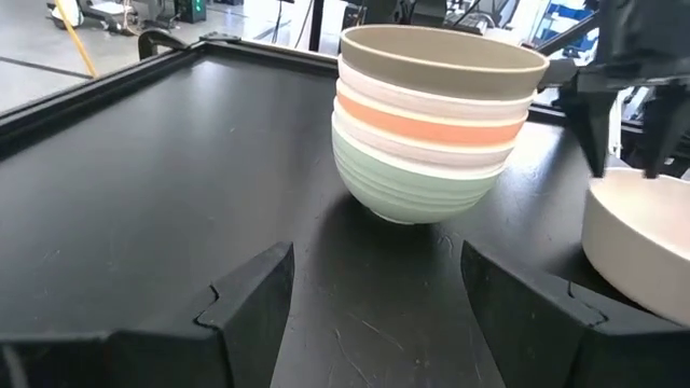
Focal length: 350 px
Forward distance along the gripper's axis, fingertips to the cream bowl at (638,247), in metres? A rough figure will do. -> Close to 0.12 metres.
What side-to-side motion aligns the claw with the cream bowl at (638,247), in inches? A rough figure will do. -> That's 8 inches right.
